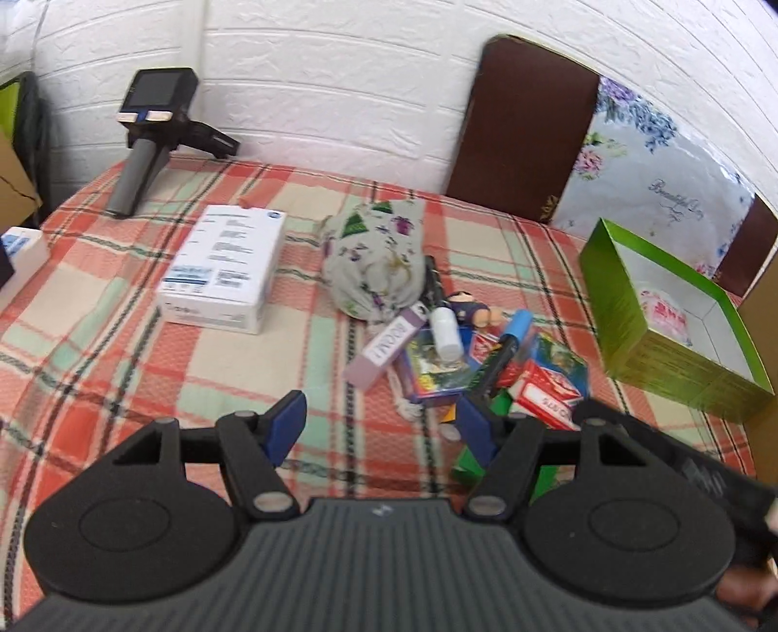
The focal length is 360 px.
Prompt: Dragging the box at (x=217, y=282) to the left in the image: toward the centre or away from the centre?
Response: away from the centre

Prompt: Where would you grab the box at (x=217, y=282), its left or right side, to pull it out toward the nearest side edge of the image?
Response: left

